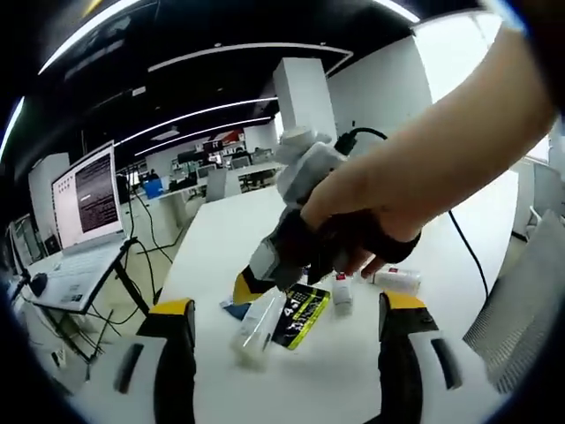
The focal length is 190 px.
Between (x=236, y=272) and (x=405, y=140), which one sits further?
(x=236, y=272)

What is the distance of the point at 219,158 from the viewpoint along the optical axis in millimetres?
4909

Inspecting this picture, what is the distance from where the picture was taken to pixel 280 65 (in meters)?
2.508

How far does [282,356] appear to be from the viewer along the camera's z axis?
189 mm

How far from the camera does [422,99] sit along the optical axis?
1.733 meters

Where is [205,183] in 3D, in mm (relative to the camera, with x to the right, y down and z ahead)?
(-1104, -380, 2339)

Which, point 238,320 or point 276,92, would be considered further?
point 276,92

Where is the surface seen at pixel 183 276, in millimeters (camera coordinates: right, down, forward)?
(-260, 162, 396)

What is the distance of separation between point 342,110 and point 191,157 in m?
4.309

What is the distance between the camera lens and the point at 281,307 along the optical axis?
25.4cm

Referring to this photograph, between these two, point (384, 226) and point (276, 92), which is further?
point (276, 92)

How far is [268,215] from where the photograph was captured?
27.38 inches

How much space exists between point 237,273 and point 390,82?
327.8cm

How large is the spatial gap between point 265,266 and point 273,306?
11.9cm

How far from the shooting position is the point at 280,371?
0.548 ft

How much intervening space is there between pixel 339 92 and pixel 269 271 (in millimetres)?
4191

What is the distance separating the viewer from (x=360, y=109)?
9.649 feet
